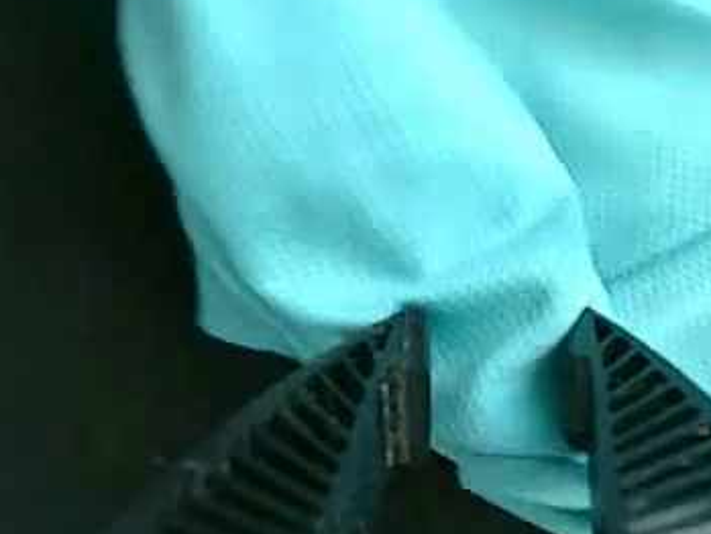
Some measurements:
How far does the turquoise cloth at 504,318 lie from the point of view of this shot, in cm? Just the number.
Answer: 12.8
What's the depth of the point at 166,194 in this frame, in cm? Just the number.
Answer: 15.4
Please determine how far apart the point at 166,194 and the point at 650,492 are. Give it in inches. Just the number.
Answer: 3.6
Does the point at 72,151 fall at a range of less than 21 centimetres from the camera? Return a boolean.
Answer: true
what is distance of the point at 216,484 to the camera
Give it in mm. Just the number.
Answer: 99
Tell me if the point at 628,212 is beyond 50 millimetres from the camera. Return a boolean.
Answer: true
